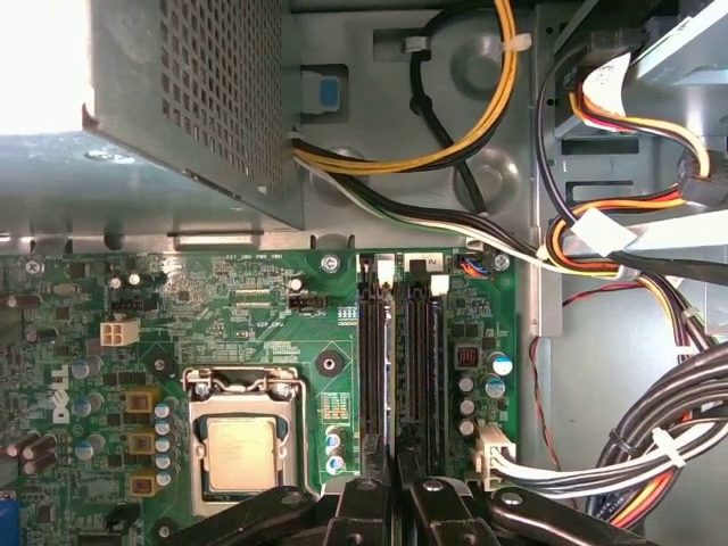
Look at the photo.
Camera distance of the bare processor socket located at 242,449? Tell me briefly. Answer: The bare processor socket located at 242,449 sits about 19.2cm away.
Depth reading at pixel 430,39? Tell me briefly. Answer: 19.8cm or so.
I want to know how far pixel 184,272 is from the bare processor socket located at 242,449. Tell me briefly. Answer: Best guess: 8.1cm.
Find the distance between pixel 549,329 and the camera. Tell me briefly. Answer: The depth is 19.6cm.
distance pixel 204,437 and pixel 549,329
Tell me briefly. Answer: Looks like 15.7cm.
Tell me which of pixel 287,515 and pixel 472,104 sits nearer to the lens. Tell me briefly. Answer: The closer one is pixel 287,515.
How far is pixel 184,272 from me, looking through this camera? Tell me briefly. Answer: Roughly 19.7cm from the viewpoint.
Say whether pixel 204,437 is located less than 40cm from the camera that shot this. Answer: Yes
